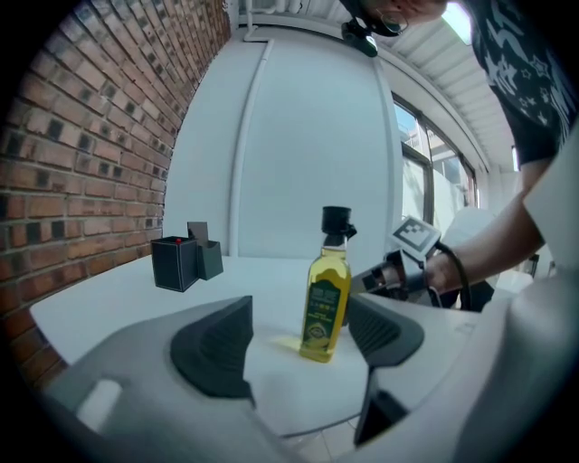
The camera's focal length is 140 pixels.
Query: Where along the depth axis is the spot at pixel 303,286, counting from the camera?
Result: around 38.6 cm
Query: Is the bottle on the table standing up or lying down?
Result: The bottle is standing upright.
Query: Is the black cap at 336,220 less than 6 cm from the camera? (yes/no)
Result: no
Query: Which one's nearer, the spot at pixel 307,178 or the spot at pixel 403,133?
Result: the spot at pixel 307,178
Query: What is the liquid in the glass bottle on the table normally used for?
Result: Cooking or dressing food
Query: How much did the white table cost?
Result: The photo doesn't show what the table cost, so I can't tell.
